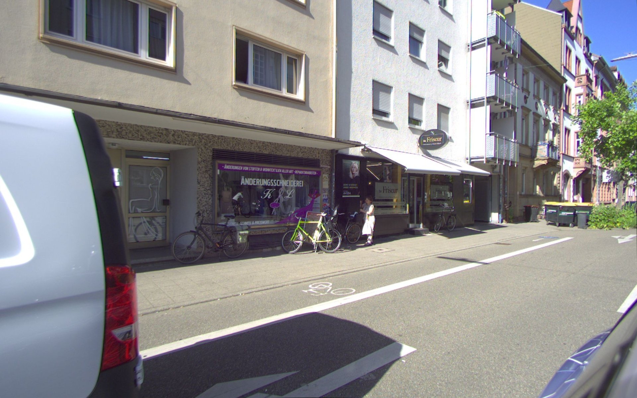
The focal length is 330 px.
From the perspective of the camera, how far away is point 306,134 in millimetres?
8279

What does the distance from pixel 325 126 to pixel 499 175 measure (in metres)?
13.8

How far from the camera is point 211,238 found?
750 cm

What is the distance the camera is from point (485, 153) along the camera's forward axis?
1581cm

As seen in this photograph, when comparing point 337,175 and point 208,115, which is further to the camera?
point 337,175

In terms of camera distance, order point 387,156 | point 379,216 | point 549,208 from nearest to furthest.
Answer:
1. point 387,156
2. point 379,216
3. point 549,208

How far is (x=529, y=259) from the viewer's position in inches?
330

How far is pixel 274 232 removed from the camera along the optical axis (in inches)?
357

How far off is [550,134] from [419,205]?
55.1 feet

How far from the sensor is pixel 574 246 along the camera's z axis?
10.4m

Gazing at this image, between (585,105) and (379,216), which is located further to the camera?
(585,105)

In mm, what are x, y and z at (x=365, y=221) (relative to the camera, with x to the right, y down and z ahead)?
(1678, 819, 10734)

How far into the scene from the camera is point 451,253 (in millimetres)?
9372

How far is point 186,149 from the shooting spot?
317 inches

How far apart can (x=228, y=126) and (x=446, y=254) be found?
6.64 meters

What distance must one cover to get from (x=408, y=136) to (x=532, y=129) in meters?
14.7

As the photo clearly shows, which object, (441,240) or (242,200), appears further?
(441,240)

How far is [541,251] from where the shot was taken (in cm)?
955

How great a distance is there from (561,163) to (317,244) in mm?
26921

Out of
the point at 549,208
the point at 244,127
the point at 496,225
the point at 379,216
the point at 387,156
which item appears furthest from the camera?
the point at 549,208

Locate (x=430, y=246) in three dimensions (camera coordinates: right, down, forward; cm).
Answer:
(371, 157, 1053)

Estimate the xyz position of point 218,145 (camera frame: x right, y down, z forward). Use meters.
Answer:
(-2.32, -1.16, 8.02)

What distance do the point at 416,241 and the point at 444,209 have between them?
379 cm
